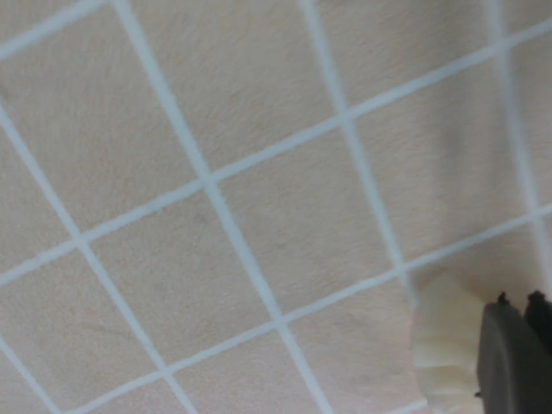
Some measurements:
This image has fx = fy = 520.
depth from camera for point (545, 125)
13.6 centimeters.
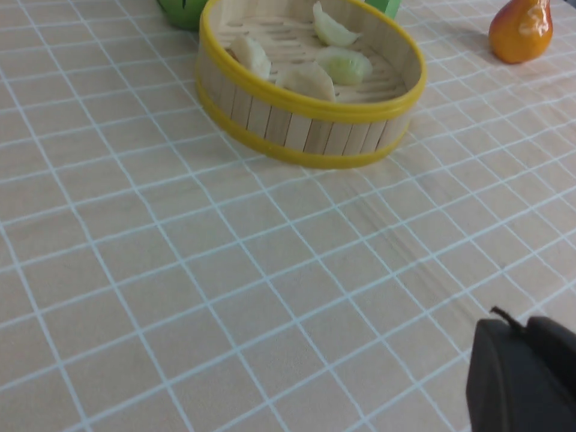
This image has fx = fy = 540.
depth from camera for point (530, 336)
10.4 centimeters.
